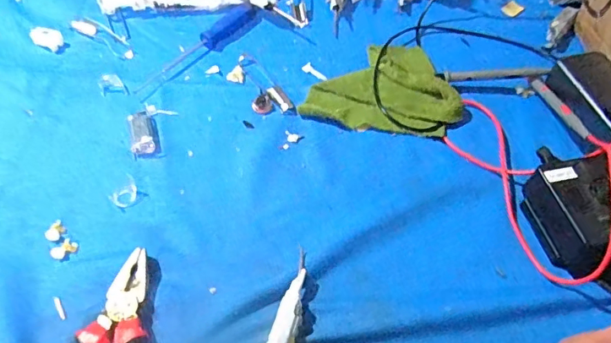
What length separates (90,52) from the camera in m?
0.544

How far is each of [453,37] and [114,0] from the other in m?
0.396

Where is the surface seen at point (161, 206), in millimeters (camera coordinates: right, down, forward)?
(-123, 30, 430)

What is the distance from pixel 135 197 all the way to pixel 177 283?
9.3 cm

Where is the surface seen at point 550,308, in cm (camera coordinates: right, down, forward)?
(18.4, 10.3, 37.7)

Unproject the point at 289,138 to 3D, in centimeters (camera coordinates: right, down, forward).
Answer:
(-1.5, -3.1, 47.8)

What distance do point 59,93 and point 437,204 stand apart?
0.384 m

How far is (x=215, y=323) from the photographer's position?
0.372 meters

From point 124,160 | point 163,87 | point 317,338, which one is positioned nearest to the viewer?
point 317,338

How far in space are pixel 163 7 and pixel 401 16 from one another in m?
0.281

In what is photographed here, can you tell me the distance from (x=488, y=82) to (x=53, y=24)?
19.22 inches

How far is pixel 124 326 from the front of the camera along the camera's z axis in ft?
1.140

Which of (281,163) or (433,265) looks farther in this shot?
(281,163)

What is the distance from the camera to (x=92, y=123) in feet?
1.582

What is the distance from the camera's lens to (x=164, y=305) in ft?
1.235

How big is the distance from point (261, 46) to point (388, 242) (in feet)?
0.888

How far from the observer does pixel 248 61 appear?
538 millimetres

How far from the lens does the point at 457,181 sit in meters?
0.451

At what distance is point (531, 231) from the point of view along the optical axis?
0.422 metres

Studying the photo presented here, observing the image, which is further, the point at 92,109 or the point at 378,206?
the point at 92,109

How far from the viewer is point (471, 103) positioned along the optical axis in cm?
50.7

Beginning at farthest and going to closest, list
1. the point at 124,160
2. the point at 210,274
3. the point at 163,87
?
the point at 163,87, the point at 124,160, the point at 210,274

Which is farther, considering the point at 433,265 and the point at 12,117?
the point at 12,117
